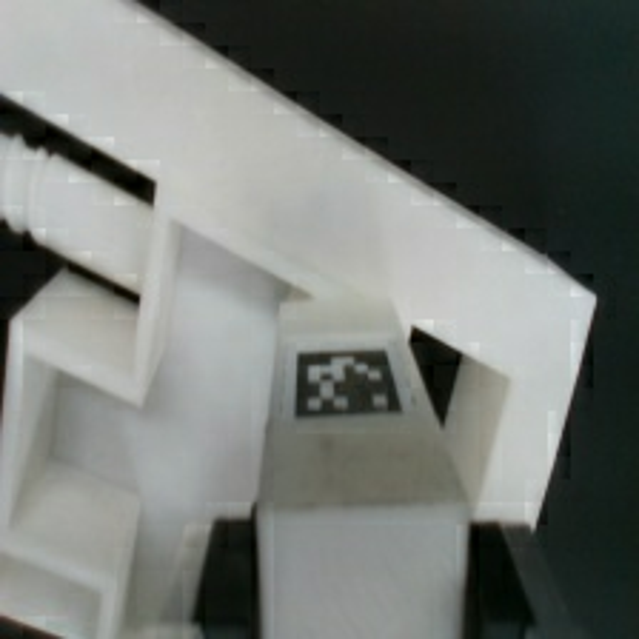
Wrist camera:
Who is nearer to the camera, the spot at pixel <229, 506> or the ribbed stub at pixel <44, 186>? Between the spot at pixel <229, 506> and the ribbed stub at pixel <44, 186>, the one closer to the camera is the ribbed stub at pixel <44, 186>.
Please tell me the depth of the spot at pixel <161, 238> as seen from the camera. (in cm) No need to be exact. The camera is separated from the spot at pixel <161, 238> by 12 cm.
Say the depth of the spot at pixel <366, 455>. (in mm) The z-distance from the camera to the spot at pixel <366, 455> is 73 mm.
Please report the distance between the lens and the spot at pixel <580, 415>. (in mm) The depth of the spot at pixel <580, 415> is 170 mm.
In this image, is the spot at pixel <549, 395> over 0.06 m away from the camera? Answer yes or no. Yes
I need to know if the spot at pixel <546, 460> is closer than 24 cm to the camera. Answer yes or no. Yes
